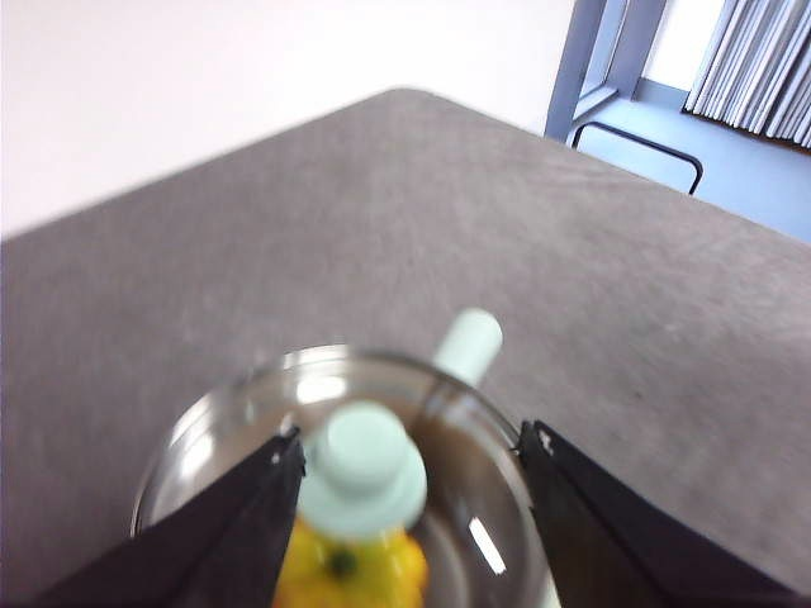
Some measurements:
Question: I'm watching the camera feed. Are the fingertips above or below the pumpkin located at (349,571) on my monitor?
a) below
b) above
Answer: b

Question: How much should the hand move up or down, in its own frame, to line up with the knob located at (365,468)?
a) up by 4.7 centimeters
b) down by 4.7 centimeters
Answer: b

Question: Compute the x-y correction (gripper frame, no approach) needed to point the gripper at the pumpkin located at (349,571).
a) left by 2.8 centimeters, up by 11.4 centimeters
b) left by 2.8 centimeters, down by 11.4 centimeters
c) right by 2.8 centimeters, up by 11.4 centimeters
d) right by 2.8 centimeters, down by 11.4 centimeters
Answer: b

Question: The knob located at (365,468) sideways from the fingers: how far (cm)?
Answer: Left by 1.7 centimeters

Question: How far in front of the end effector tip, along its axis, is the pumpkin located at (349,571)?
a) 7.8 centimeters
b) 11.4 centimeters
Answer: a

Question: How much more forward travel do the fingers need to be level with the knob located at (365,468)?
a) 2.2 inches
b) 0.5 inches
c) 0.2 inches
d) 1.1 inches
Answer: a

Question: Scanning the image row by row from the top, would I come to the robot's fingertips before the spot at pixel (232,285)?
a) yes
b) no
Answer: b

